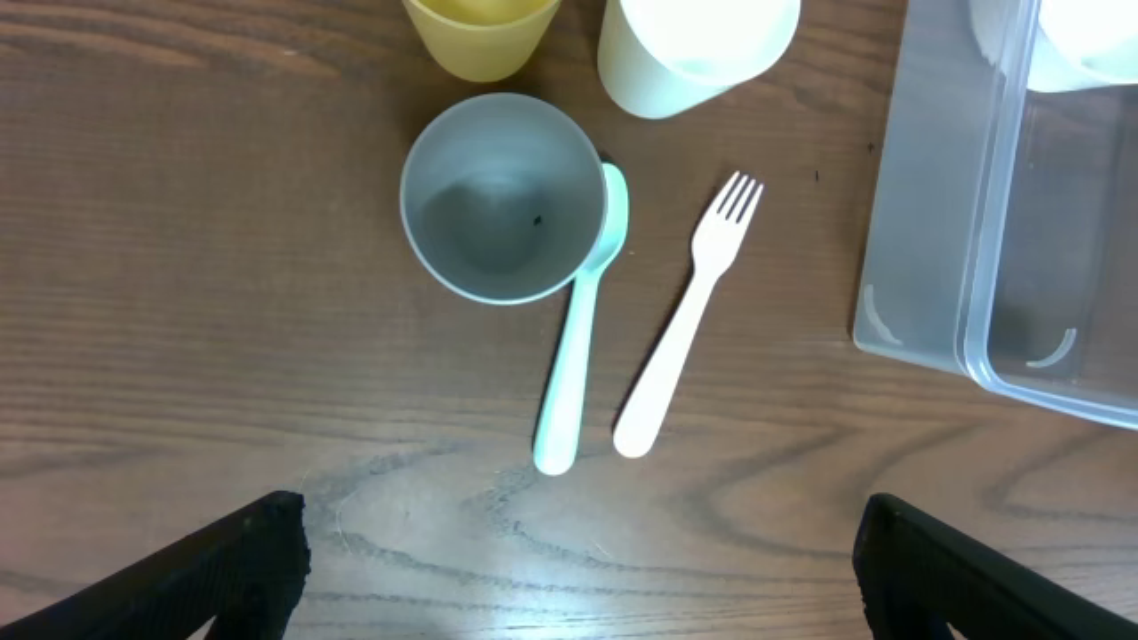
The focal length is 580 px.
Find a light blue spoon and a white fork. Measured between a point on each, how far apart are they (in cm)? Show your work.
Light blue spoon: at (562, 406), depth ≈ 29.9 cm
White fork: at (721, 230), depth ≈ 31.0 cm
Difference across the image ≈ 12.6 cm
Depth difference = 31.0 - 29.9 = 1.1 cm
Total distance = √(difference across the image² + depth difference²) = √(12.6² + 1.1²) = 12.6 cm
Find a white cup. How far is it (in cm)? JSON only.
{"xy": [685, 47], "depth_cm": 21.9}
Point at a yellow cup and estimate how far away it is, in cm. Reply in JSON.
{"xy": [480, 34], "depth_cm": 21.8}
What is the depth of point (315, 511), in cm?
28.5
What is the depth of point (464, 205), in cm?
28.4
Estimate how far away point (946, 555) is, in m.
0.071
